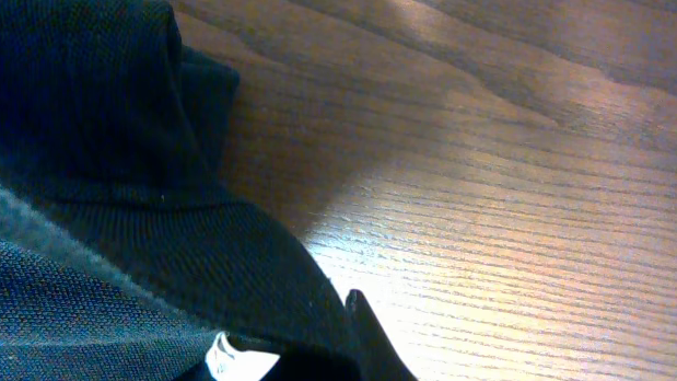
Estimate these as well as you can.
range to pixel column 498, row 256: 142 millimeters
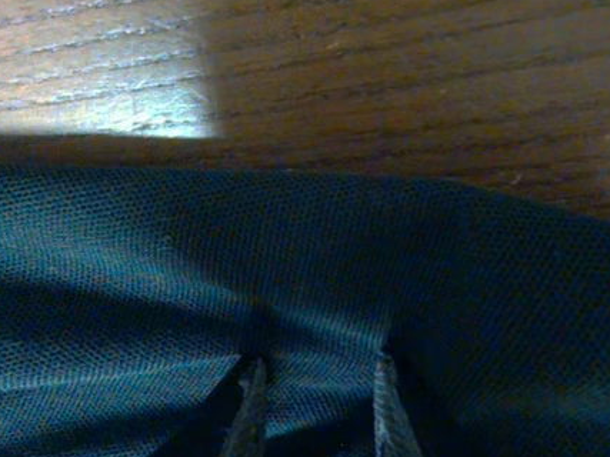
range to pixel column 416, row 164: 79 millimeters
